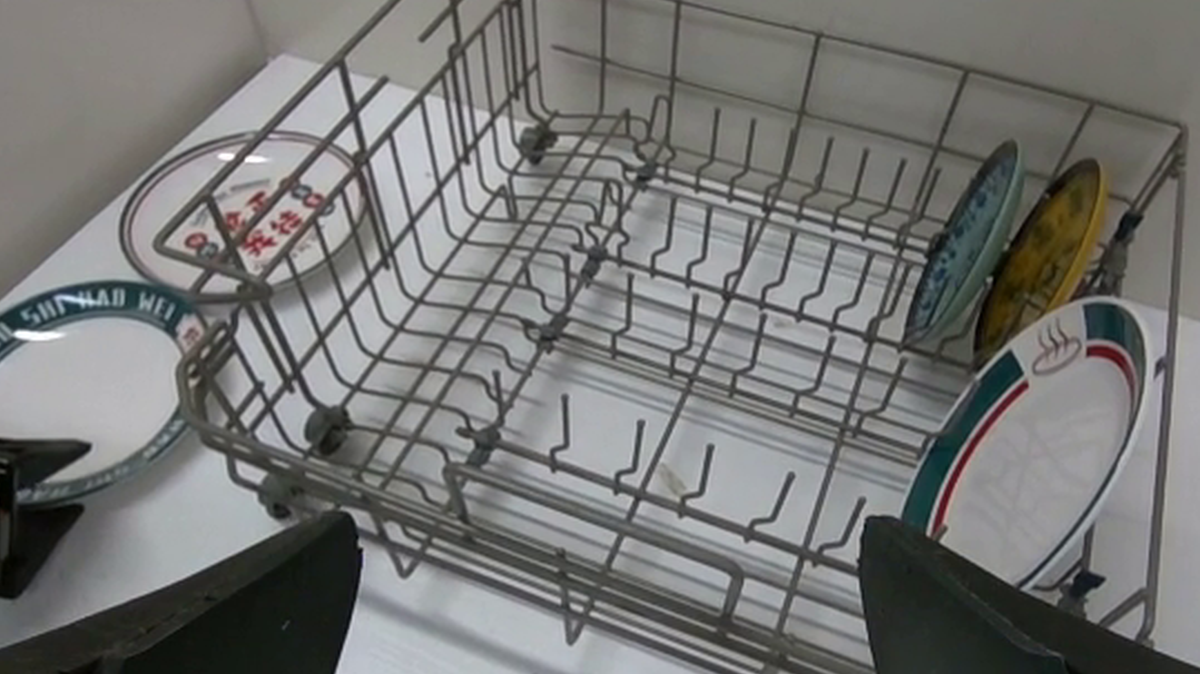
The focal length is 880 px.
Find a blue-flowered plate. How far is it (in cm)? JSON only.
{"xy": [938, 283], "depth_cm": 64.3}
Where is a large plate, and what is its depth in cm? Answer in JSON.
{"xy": [76, 363], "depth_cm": 64.3}
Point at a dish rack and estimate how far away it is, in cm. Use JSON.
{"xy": [597, 372], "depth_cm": 64.2}
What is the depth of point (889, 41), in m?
0.622
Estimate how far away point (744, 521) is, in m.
0.576
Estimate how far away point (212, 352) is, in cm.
46.8
